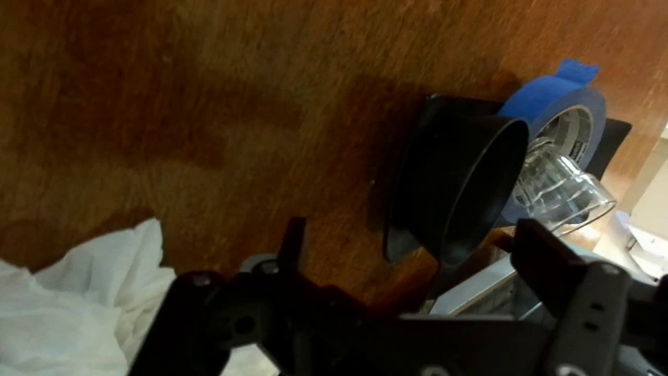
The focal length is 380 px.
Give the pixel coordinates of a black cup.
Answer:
(469,183)

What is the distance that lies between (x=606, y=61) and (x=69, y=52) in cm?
38.5

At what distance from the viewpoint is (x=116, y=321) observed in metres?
0.167

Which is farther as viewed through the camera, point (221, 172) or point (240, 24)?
point (221, 172)

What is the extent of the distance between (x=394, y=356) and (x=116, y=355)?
146 millimetres

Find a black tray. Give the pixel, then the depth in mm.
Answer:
(615,138), 327 mm

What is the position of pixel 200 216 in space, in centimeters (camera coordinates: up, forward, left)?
(-1.4, 19.1, 6.8)

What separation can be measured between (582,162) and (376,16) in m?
0.200

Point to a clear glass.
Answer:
(566, 188)

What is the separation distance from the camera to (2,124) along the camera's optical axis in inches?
5.40

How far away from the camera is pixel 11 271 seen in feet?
0.453

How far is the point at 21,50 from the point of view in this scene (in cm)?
13.2

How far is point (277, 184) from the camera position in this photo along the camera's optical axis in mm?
208

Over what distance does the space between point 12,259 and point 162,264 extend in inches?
2.25

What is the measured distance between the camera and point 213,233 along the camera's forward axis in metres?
0.199

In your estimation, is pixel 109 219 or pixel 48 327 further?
pixel 109 219

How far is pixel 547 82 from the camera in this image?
24.6 centimetres

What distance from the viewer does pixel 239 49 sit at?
17.0 cm

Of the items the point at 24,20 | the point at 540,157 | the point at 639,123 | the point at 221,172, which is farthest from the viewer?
the point at 639,123

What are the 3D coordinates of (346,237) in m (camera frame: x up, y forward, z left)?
(-0.032, 0.253, -0.006)
